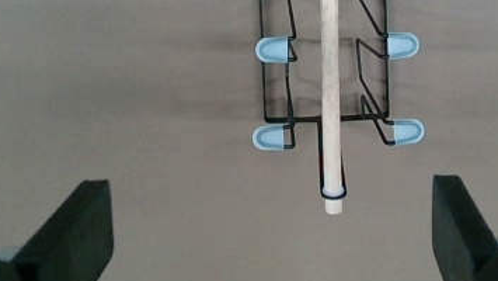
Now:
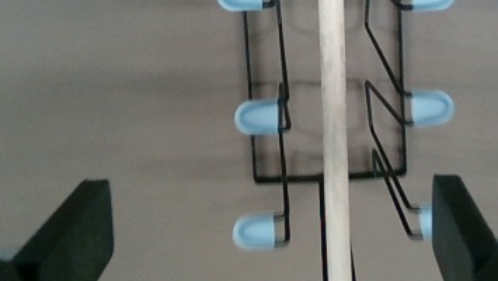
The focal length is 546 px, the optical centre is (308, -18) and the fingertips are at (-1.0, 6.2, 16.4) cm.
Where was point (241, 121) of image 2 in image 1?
[260, 53]
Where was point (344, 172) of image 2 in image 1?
[336, 88]
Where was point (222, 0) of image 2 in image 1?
out of view
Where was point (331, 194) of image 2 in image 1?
[326, 103]
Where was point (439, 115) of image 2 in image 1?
[409, 51]
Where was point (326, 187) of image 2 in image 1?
[323, 98]
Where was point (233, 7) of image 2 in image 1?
out of view
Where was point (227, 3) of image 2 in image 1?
out of view
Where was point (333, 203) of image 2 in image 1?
[328, 110]
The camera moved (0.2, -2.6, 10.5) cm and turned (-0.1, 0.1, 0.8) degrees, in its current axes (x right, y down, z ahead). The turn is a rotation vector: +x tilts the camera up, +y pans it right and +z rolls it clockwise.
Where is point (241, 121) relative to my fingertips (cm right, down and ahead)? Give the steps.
In image 1: (260, 53)
Lens distortion: small
With the camera's turn undone = (260, 53) rotated by (0.1, -0.1, -0.8) degrees = (260, 53)
Parallax in y = 53 - 121 = -68 px
Pixels from centre = 53 - (-18) = 71 px
Depth = (focal length * move down - pixels from centre * move ahead) / parallax = (546 * (-2.6) - 71 * 10.5) / (-68) = (-1419.6 - 745.5) / (-68) = -2165.1 / (-68) = 31.8 cm
Right of the camera = (x - centre x) * depth / focal length = (241 - 308) * 31.8 / 546 = -3.9 cm
Down from the camera = (y - centre y) * depth / focal length = (121 - (-18)) * 31.8 / 546 = 8.1 cm
From the fingertips = (right, down, depth) - fingertips = (-3.9, 8.1, 31.8) - (-1.0, 6.2, 16.4) = (-2.9, 1.9, 15.4) cm
Is that point where the fingertips would close? no
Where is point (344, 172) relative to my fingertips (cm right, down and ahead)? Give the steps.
In image 1: (336, 88)
Lens distortion: small
With the camera's turn undone = (336, 88) rotated by (0.1, -0.1, -0.8) degrees = (337, 87)
Parallax in y = 87 - 172 = -85 px
Pixels from centre = 87 - (-18) = 105 px
Depth = (focal length * move down - pixels from centre * move ahead) / parallax = (546 * (-2.6) - 105 * 10.5) / (-85) = (-1419.6 - 1102.5) / (-85) = -2522.1 / (-85) = 29.7 cm
Right of the camera = (x - centre x) * depth / focal length = (344 - 308) * 29.7 / 546 = 2.0 cm
Down from the camera = (y - centre y) * depth / focal length = (172 - (-18)) * 29.7 / 546 = 10.3 cm
From the fingertips = (right, down, depth) - fingertips = (2.0, 10.3, 29.7) - (-1.0, 6.2, 16.4) = (3.0, 4.1, 13.3) cm
Is that point where the fingertips would close? no
